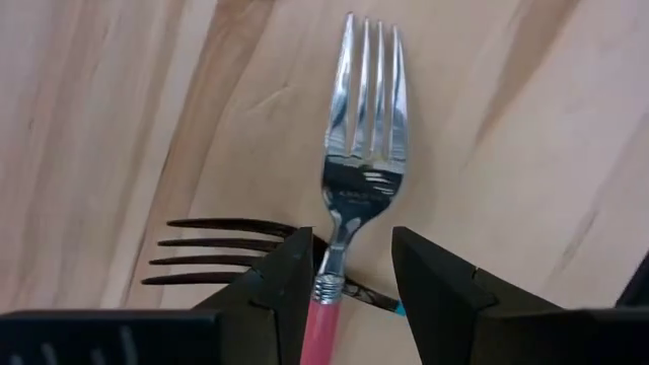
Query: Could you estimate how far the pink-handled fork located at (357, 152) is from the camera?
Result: 106 millimetres
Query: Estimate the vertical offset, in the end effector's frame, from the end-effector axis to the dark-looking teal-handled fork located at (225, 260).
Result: down 9 millimetres
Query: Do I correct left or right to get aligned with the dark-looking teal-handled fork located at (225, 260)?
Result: left
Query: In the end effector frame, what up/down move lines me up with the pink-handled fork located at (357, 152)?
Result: up 29 millimetres
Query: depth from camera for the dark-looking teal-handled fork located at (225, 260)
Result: 116 millimetres
